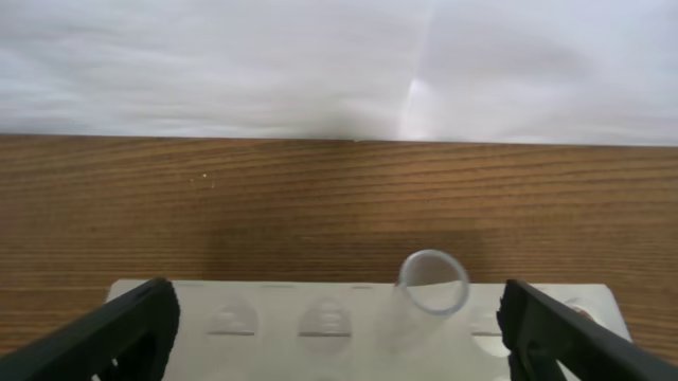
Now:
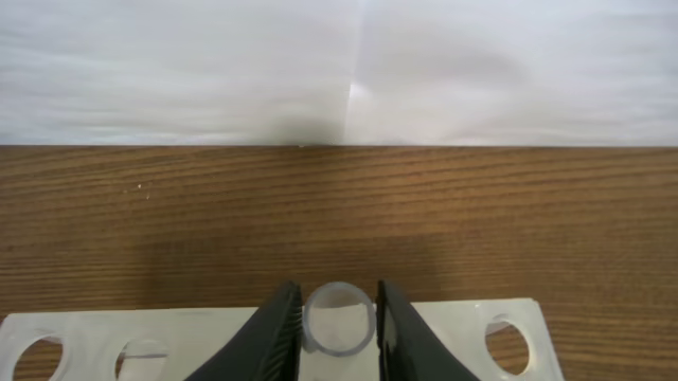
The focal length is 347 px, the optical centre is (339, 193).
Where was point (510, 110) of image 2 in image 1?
[570, 107]
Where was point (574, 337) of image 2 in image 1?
[641, 338]
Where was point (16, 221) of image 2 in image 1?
[97, 205]
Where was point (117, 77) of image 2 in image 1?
[192, 72]
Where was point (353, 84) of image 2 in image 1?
[414, 80]
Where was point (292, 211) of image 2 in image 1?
[350, 203]
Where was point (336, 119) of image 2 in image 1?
[393, 114]
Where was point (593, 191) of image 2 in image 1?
[658, 191]
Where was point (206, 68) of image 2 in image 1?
[275, 63]
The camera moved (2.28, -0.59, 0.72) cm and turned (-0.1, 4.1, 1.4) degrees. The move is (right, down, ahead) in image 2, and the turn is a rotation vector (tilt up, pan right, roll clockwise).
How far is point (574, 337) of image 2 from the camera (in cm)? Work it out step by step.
Match in image 1: (641, 338)
Lens distortion: small
With the camera's turn undone = (641, 338) rotated by (0.1, -4.1, -1.4) degrees = (603, 322)
Parallax in x = 603 - 574 = 29 px
Pixels from centre = 603 - 339 = 264 px
Depth = (focal length × move right - pixels from centre × move ahead) / parallax = (347 × 2.28 - 264 × 0.72) / 29 = (791.16 - 190.08) / 29 = 601.08 / 29 = 20.7 cm
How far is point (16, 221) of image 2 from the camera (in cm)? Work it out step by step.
Match in image 1: (97, 205)
Lens distortion: small
With the camera's turn undone = (97, 205) rotated by (0.1, -4.1, -1.4) degrees = (58, 212)
Parallax in x = 58 - 16 = 42 px
Pixels from centre = 58 - 339 = -281 px
Depth = (focal length × move right - pixels from centre × move ahead) / parallax = (347 × 2.28 - (-281) × 0.72) / 42 = (791.16 - (-202.32)) / 42 = 993.48 / 42 = 23.7 cm
